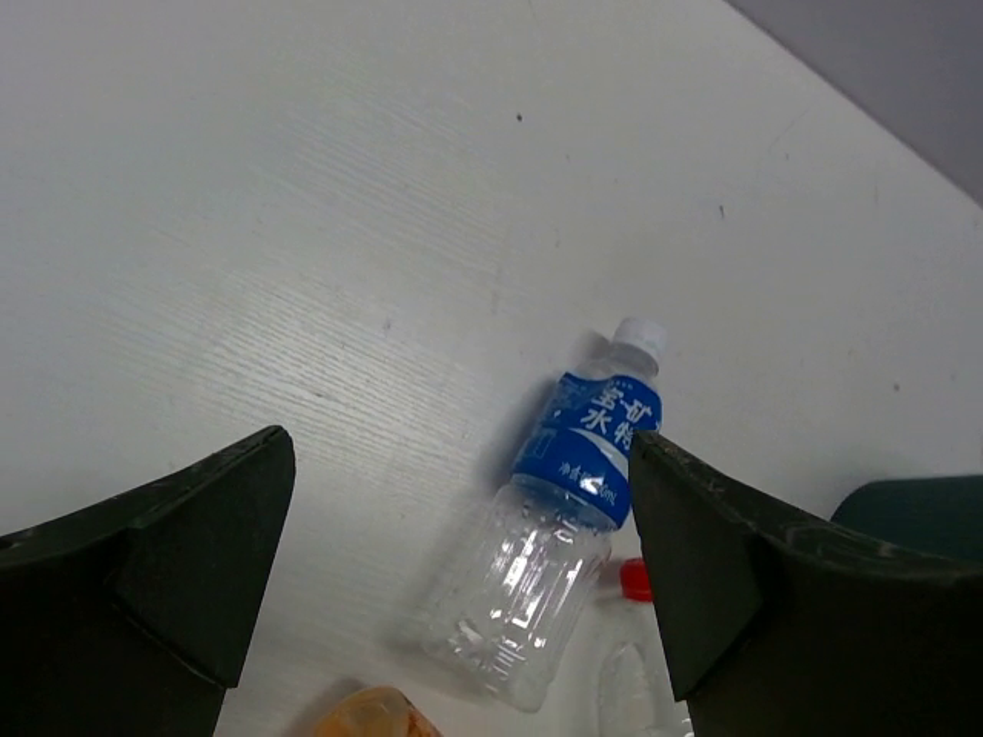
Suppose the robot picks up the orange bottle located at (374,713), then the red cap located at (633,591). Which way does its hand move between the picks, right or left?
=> right
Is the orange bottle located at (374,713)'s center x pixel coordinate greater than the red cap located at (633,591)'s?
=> no
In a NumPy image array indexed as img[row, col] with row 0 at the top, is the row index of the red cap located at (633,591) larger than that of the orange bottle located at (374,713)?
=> no
